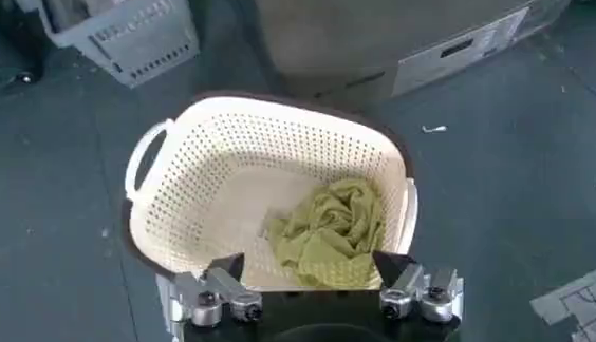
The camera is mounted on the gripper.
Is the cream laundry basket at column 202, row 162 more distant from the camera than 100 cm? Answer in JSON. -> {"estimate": false}
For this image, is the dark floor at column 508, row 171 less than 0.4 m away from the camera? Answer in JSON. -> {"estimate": false}
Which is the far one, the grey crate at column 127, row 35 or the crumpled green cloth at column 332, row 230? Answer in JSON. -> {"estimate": "grey crate"}
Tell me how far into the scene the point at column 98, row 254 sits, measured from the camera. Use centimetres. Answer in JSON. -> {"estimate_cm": 69.4}
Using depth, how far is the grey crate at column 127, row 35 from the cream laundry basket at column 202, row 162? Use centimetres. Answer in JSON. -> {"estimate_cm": 30.6}
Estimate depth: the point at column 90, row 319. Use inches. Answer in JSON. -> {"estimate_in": 25.5}
